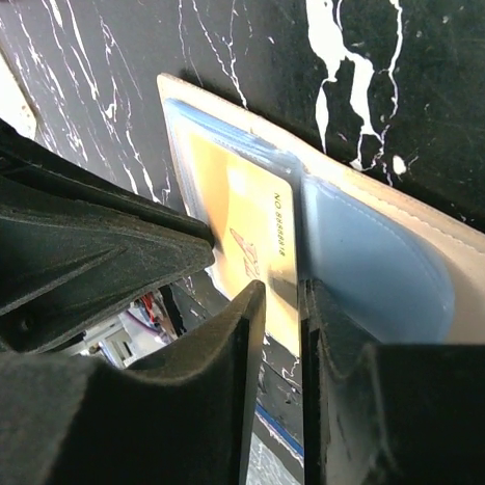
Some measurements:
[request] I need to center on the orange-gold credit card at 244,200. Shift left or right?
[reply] Left
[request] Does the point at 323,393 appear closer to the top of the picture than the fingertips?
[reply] No
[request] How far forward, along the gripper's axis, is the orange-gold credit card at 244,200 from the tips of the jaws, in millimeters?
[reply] 21 millimeters
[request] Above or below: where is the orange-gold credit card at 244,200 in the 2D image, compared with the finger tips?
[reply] Above
